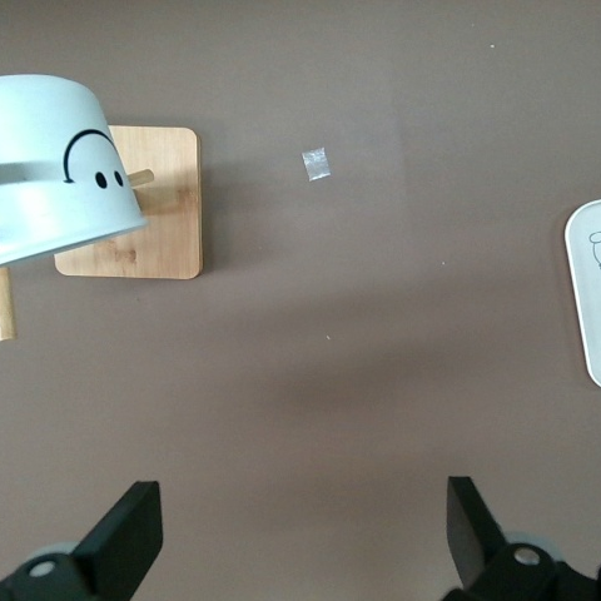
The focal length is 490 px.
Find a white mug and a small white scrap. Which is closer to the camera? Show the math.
White mug: at (49, 193), depth ≈ 24.7 cm
Small white scrap: at (316, 162), depth ≈ 51.8 cm
Depths: 24.7 < 51.8
Closer: white mug
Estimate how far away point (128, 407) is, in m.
0.569
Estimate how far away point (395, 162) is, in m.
0.518
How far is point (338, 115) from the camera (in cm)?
51.0
